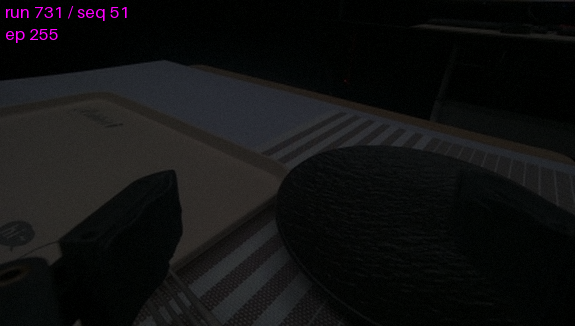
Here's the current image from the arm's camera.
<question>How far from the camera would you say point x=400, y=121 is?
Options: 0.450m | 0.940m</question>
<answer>0.450m</answer>
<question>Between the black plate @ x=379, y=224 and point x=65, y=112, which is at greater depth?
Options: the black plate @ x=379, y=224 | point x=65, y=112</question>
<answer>point x=65, y=112</answer>
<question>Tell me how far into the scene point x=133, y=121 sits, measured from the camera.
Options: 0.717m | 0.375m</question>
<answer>0.375m</answer>
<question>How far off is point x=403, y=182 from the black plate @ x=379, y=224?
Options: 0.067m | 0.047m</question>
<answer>0.067m</answer>
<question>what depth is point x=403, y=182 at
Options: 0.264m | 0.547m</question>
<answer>0.264m</answer>
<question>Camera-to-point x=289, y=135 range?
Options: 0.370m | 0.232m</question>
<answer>0.370m</answer>
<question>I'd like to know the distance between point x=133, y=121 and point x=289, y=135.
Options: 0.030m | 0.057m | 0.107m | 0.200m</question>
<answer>0.200m</answer>
